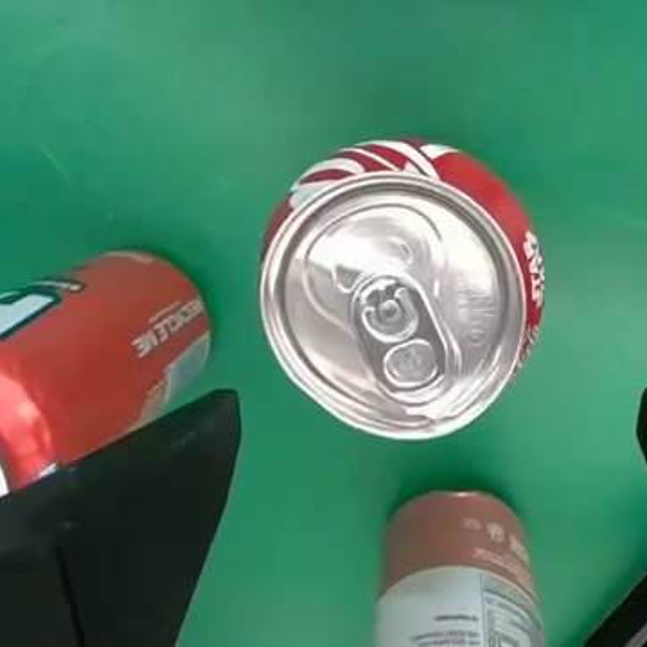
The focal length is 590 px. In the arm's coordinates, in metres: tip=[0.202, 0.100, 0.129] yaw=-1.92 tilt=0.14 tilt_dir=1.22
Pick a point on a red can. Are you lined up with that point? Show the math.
Red can: pixel (401, 286)
Where the gripper would land: (456, 395)
Offset right in the picture ≈ -0.011 m
Offset up in the picture ≈ 0.022 m
Picture right, in the arm's axes = (cos(yaw), sin(yaw)) = (cos(-1.92), sin(-1.92)) = (-0.342, -0.940)
Picture up, in the arm's axes = (-sin(yaw), cos(yaw)) = (0.940, -0.342)
Move = offset right * picture right + offset up * picture up = -0.011 * (-0.342, -0.940) + 0.022 * (0.940, -0.342) = (0.024, 0.003) m
Goal = tip + move = (0.202, 0.100) + (0.024, 0.003) = (0.226, 0.103) m
Distance to move = sqrt(0.024^2 + 0.003^2) = 0.024 m
Lined up (within 0.02 m)? 0.024 >= 0.02, so no
